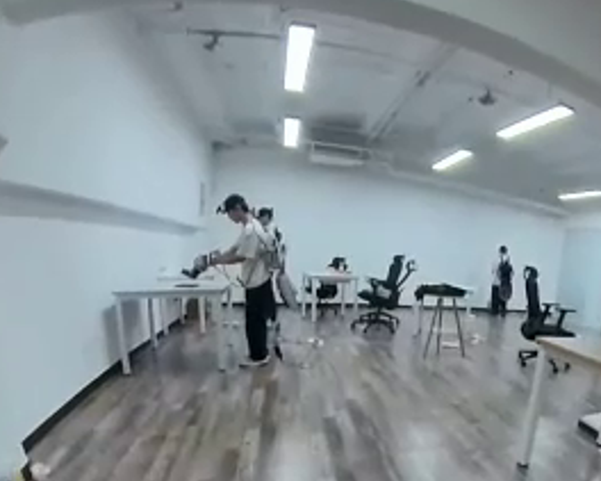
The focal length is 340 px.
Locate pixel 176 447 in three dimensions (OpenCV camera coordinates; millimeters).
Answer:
(-780, 1084, 1782)

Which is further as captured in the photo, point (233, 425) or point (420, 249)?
point (420, 249)

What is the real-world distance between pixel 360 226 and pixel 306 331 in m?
2.53

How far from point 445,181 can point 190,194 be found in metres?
4.30

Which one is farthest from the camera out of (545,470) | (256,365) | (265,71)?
(265,71)

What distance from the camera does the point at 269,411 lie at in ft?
7.29

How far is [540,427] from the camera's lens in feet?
5.36

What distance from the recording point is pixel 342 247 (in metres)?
6.47

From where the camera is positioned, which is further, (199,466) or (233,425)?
(233,425)

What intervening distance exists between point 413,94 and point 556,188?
135.88 inches

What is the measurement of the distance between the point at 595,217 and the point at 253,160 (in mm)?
6581

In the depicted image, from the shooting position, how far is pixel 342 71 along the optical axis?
14.677 ft

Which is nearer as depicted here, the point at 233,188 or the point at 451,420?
the point at 451,420

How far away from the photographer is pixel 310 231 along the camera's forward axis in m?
6.62

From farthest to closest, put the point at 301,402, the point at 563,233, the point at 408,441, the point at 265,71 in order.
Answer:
the point at 563,233
the point at 265,71
the point at 301,402
the point at 408,441

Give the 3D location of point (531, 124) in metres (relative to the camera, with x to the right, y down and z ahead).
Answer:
(2.503, -1.554, 3.530)

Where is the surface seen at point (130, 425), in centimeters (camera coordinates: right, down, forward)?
(-118.4, 107.9, 208.8)

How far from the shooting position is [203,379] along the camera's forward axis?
2.91 m

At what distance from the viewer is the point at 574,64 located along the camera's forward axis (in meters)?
1.34

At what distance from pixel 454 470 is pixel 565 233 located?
6602 mm

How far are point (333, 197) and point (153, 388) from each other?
15.505ft

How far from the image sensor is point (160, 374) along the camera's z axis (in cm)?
305.5

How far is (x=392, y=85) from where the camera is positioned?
15.206ft
